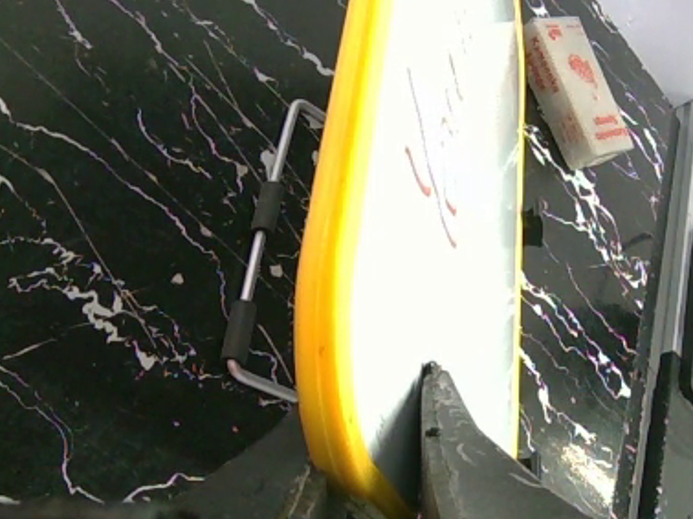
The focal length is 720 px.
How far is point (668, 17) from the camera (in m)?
0.74
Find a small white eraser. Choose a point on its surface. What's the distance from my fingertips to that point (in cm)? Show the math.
Where the fingertips would meet: pixel (376, 389), depth ~ 14.9 cm
Small white eraser: pixel (569, 83), depth ~ 52.4 cm
Ahead = object depth - fingertip depth = 52.4 - 14.9 = 37.5 cm
Right of the fingertips ~ 13.7 cm
Down from the fingertips ~ -17.6 cm
Straight-line distance = sqrt(ahead**2 + right**2 + down**2) = sqrt(37.5**2 + 13.7**2 + (-17.6)**2) = 43.6 cm
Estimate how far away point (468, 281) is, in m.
0.20
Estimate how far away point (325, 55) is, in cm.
39.0
